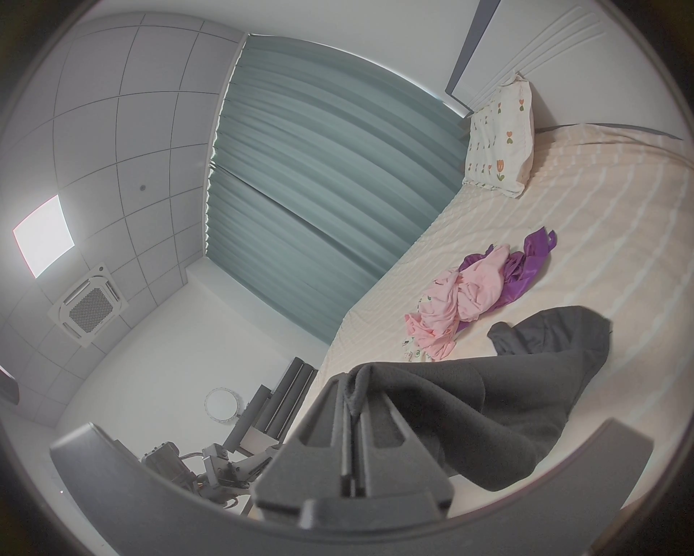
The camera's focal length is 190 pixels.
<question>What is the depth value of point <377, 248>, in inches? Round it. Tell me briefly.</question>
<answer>The range from the camera to point <377, 248> is 73 in.</answer>
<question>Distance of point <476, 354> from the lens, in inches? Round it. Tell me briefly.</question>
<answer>The camera is separated from point <476, 354> by 14 in.</answer>
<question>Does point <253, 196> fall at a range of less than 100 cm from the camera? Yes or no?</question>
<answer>No.</answer>
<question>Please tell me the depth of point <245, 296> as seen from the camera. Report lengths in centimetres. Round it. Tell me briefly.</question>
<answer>Along the camera's viewing axis, point <245, 296> is 289 cm out.</answer>
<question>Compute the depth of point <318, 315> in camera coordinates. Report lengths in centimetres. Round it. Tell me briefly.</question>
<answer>The distance from the camera to point <318, 315> is 274 cm.</answer>
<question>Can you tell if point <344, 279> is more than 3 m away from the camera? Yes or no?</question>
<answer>No.</answer>
